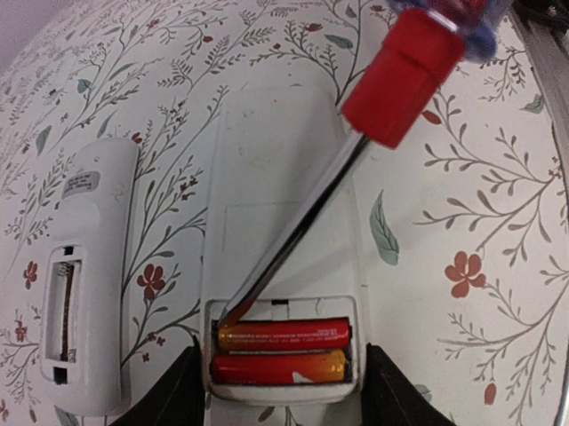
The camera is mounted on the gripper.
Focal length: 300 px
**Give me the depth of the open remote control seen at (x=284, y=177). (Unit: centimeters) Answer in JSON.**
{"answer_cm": 11.1}

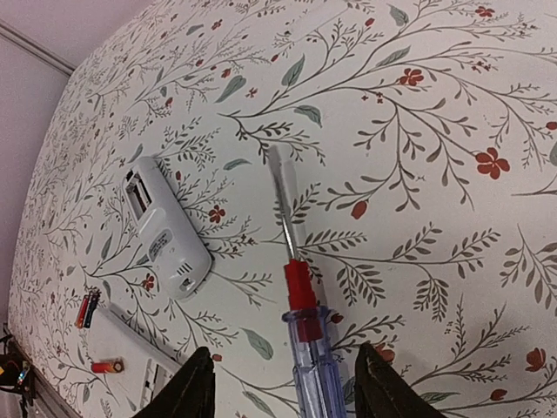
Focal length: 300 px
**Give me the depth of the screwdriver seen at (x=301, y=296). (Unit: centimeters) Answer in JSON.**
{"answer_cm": 14.0}

